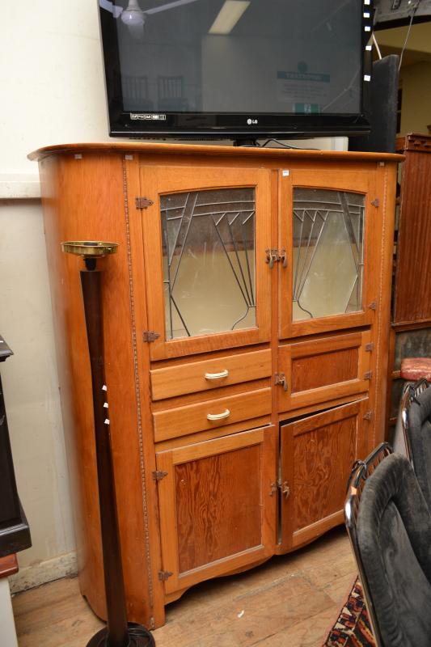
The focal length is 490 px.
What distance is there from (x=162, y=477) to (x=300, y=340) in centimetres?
70

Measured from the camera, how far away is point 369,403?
6.75ft

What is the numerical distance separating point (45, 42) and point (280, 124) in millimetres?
866

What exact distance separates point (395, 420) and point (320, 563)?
2.55 ft

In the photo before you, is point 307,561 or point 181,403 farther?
point 307,561

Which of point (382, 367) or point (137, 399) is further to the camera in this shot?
point (382, 367)

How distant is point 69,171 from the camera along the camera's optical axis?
1.44 meters

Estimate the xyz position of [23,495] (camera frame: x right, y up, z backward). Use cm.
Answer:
(-75, -67, -189)

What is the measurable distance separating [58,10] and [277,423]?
1.66 metres

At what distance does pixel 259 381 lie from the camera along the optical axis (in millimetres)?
1777

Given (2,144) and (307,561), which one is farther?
(307,561)

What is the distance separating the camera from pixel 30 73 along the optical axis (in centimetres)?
167

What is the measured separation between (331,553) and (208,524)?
0.67 metres

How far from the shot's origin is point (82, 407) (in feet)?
5.28

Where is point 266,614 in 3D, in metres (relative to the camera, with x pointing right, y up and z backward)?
(0.18, -1.05, -1.76)

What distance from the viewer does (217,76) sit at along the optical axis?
168 centimetres

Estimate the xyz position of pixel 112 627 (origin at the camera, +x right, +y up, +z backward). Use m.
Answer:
(-0.33, -0.97, -1.56)

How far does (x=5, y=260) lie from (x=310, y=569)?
1693mm

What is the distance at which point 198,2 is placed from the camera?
1.61 meters

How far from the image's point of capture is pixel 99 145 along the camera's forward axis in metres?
1.39

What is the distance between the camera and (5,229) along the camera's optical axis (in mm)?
1731
